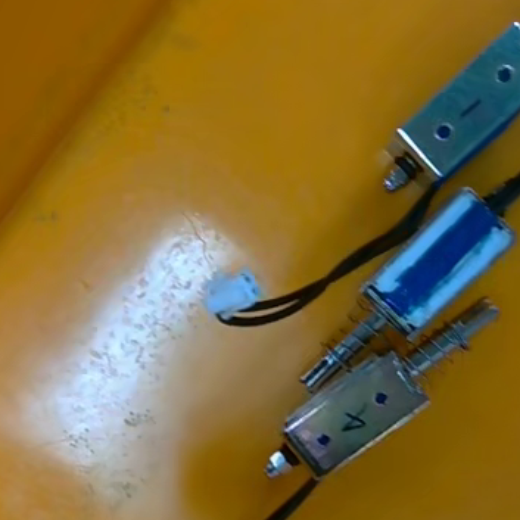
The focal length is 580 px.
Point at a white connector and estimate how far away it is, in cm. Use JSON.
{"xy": [223, 295], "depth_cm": 14.0}
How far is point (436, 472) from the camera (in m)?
0.136
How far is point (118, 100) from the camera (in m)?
0.139
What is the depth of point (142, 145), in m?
0.139
